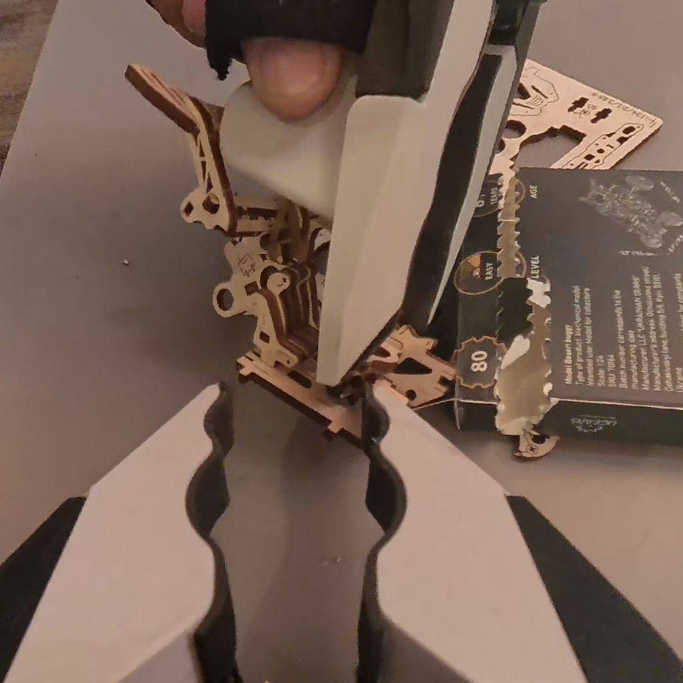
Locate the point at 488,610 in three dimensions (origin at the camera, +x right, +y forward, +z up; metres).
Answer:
(0.020, 0.069, -0.038)

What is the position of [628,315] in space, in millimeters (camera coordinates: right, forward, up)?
(86, 171, 5)

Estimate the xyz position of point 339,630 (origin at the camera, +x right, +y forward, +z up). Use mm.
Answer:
(-1, 145, -88)

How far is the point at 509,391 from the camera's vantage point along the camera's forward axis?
0.17 m

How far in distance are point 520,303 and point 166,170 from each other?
0.19 meters

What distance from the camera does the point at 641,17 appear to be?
304 millimetres

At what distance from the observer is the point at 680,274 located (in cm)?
17.9

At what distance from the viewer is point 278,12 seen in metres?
0.12

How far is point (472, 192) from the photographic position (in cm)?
17.6

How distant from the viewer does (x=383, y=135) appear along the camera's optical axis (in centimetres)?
12.0

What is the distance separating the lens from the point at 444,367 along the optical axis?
165mm

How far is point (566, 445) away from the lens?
0.18 m

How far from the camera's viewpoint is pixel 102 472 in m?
0.18
